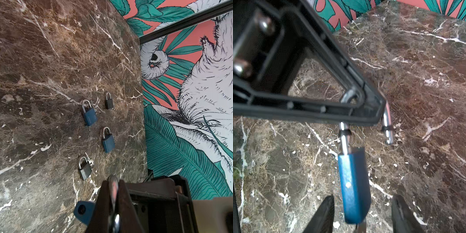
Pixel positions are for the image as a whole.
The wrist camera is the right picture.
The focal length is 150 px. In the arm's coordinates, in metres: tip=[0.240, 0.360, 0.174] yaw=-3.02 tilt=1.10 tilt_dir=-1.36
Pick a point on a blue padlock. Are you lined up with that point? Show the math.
Blue padlock: at (352, 182)
Where the gripper would land if lowered straight down: (359, 203)
Gap right in the picture ≈ 0.001 m
Gap up in the picture ≈ 0.007 m
Picture right, in the arm's axes = (cos(yaw), sin(yaw)) = (cos(-3.02), sin(-3.02)) = (-0.993, -0.121)
Picture up, in the arm's axes = (-sin(yaw), cos(yaw)) = (0.121, -0.993)
Move = gap right × picture right + gap up × picture up = 0.001 × (-0.993, -0.121) + 0.007 × (0.121, -0.993) = (0.000, -0.007) m
New position = tip + move = (0.240, 0.360) + (0.000, -0.007) = (0.240, 0.353) m
Length of the move = √(0.000² + (-0.007)²) = 0.007 m
Lined up (within 0.02 m)? 0.007 < 0.02, so yes
